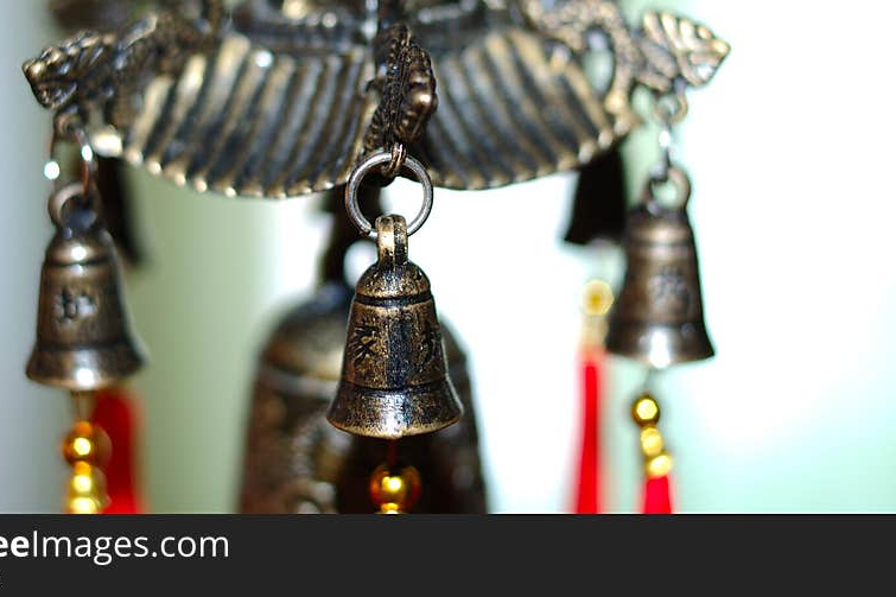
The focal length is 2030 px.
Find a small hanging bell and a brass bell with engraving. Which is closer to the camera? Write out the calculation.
Small hanging bell: at (393, 349), depth ≈ 28.2 cm
Brass bell with engraving: at (304, 399), depth ≈ 34.7 cm
Depths: 28.2 < 34.7
Answer: small hanging bell
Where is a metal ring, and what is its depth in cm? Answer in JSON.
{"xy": [370, 166], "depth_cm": 28.1}
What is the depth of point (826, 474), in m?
0.464
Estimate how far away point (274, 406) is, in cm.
35.2
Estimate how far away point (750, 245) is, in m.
0.469
